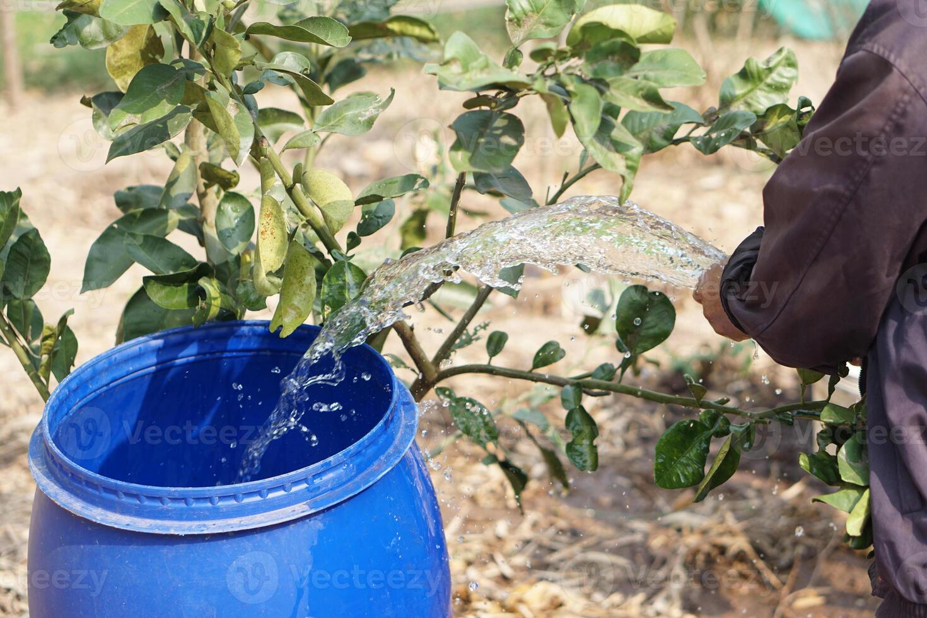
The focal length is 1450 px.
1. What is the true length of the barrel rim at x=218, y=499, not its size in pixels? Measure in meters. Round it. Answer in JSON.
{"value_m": 0.37}
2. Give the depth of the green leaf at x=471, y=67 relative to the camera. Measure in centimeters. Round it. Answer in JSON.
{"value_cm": 148}
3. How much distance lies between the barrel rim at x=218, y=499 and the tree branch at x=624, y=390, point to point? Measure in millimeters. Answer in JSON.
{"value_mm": 588}
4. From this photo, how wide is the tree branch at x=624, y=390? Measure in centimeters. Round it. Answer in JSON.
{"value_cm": 1}
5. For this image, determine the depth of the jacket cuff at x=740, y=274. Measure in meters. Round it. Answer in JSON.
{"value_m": 1.58}
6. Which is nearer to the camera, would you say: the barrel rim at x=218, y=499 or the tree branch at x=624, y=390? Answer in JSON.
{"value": "barrel rim"}
